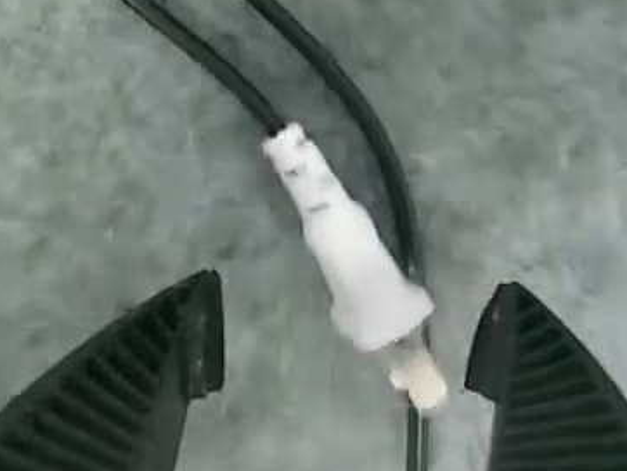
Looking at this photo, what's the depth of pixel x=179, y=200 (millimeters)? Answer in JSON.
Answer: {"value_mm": 146}
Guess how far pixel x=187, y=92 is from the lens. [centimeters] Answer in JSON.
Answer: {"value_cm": 13.9}
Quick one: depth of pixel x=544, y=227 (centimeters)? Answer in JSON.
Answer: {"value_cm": 15.7}
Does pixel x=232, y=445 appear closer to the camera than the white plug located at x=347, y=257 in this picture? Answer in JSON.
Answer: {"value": false}
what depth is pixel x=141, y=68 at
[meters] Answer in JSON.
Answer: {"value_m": 0.136}
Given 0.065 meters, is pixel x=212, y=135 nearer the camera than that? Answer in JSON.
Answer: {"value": false}
